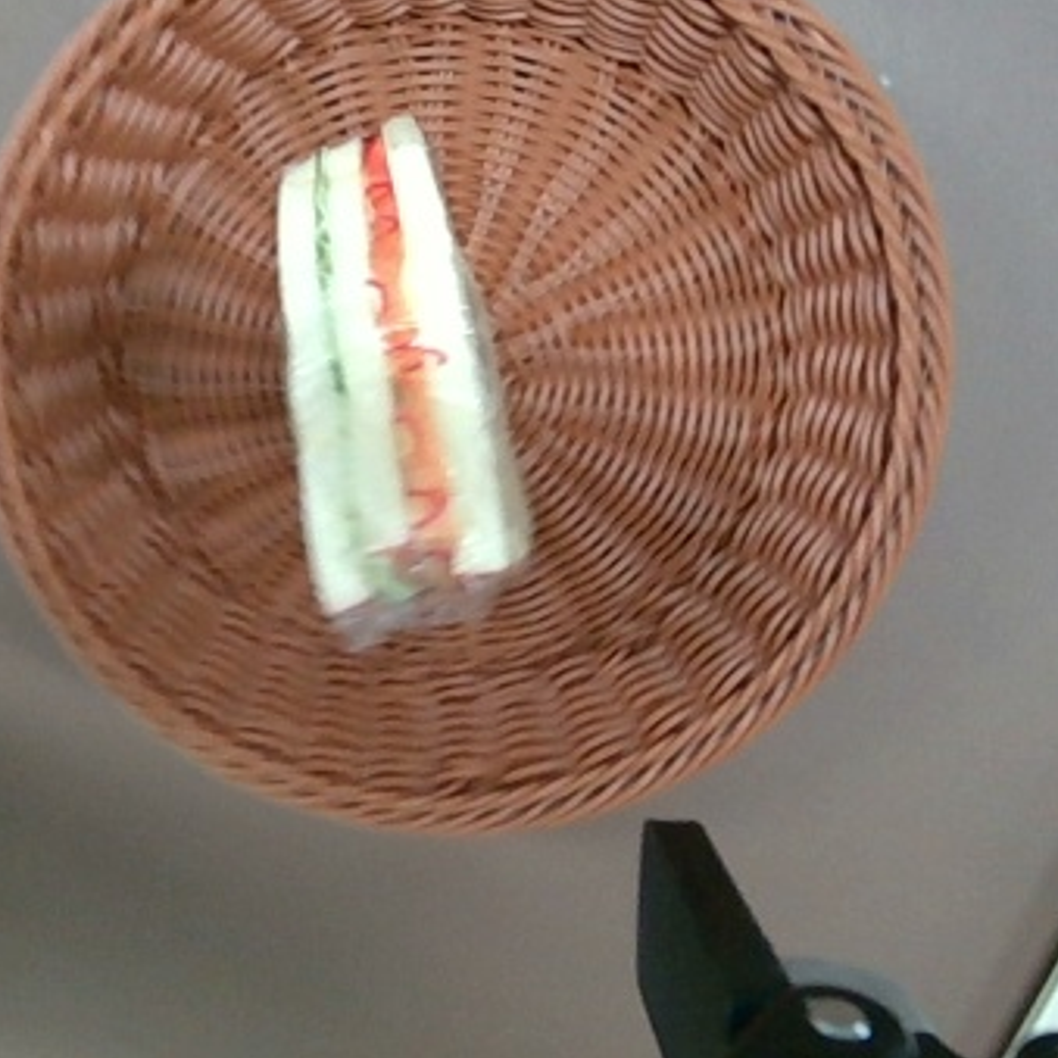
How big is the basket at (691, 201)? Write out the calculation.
Actual size ≈ 28.9 cm
Edges: (112, 0), (803, 690)
Apparent size = √((803 − 112)² + (690 − 0)²) = 977 px
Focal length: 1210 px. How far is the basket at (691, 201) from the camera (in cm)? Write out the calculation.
Depth = focal length × actual size ÷ apparent size = 1210 × 28.9 ÷ 977 = 35.8 cm
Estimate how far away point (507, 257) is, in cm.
38.6
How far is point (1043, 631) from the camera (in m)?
0.42
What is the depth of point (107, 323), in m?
0.40
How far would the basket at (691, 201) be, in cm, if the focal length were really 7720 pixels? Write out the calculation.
Depth = focal length × actual size ÷ apparent size = 7720 × 28.9 ÷ 977 = 228.4 cm
